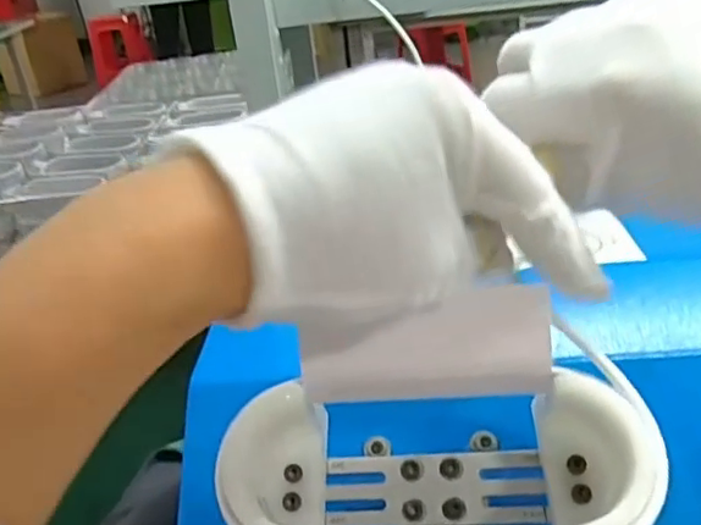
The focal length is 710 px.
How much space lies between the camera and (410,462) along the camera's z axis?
0.910 feet

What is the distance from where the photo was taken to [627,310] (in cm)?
35.6

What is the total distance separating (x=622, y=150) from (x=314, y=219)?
11.5 cm

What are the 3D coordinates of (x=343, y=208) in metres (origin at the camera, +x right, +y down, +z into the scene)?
(-0.002, -0.013, 0.167)

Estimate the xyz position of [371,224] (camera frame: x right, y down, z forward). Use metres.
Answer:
(0.005, -0.009, 0.169)

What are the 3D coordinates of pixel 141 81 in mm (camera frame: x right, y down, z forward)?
(-497, -431, 1688)

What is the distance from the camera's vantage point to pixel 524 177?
199 mm

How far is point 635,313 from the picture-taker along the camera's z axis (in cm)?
35.3

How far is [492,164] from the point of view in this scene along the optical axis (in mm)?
190

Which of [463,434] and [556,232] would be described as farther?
[463,434]

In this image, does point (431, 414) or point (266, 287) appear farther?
point (431, 414)

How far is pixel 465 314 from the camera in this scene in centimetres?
22.4

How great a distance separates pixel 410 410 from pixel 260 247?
0.591 ft

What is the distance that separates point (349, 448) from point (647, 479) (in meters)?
0.14

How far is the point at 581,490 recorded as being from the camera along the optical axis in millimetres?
252

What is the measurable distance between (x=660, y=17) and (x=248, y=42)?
1.315ft

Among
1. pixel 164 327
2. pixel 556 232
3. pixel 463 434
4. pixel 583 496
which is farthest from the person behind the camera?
pixel 463 434

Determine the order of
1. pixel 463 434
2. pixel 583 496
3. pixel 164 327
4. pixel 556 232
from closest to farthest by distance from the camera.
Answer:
pixel 164 327
pixel 556 232
pixel 583 496
pixel 463 434

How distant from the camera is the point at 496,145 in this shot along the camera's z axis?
0.19 meters

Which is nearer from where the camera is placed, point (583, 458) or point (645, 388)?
point (583, 458)

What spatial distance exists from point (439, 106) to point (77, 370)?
0.352 feet

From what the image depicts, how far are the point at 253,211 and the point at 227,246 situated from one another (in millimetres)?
10

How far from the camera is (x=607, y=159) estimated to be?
22.9 cm
